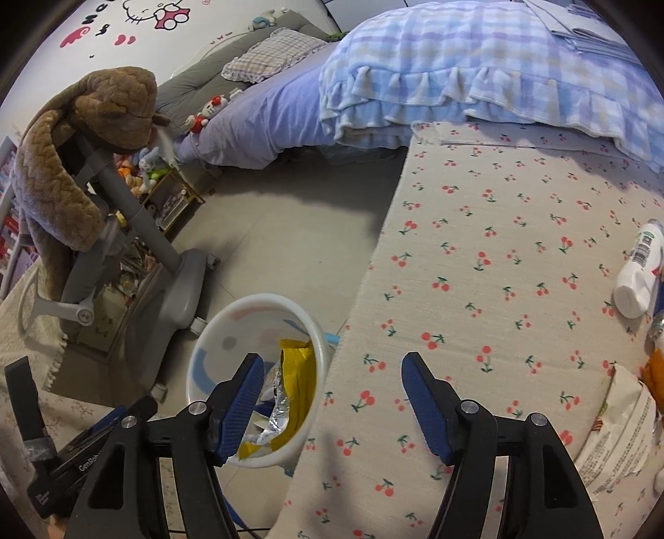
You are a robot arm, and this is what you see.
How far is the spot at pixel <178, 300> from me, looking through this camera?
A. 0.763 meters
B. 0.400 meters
A
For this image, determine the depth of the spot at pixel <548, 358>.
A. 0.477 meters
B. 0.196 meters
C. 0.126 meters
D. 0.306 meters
C
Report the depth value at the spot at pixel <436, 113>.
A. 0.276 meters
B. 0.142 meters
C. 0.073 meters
A
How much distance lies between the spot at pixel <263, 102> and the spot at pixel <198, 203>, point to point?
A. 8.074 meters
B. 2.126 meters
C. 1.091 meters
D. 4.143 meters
C
